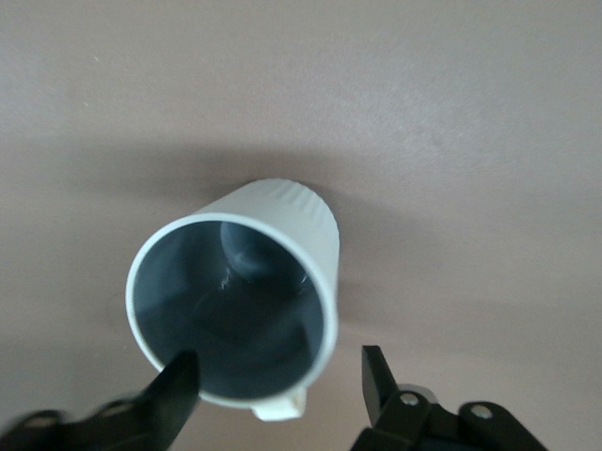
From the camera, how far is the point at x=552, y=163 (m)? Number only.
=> 0.212
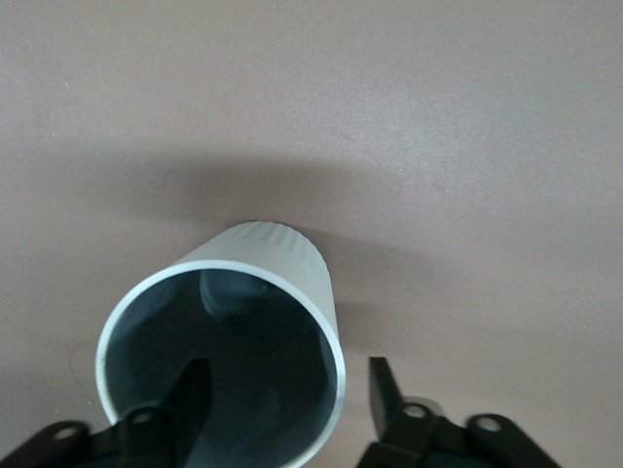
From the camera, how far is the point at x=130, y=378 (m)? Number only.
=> 0.138
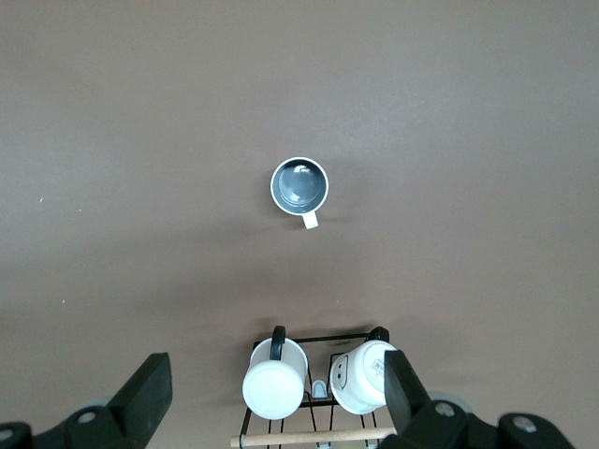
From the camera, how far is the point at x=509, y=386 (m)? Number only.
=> 0.665
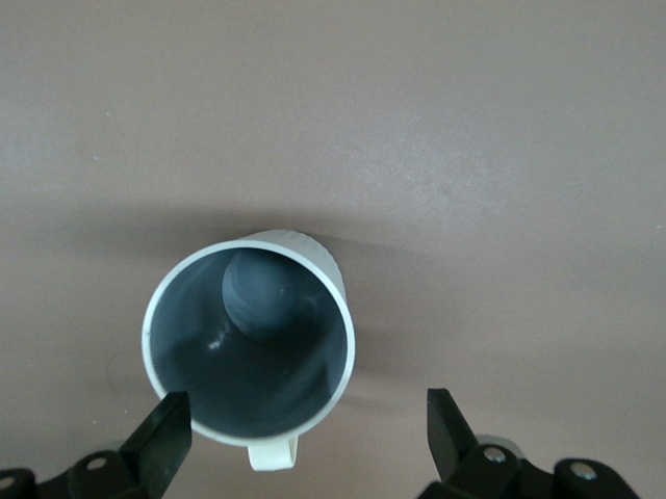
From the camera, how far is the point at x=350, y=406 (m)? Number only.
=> 0.259
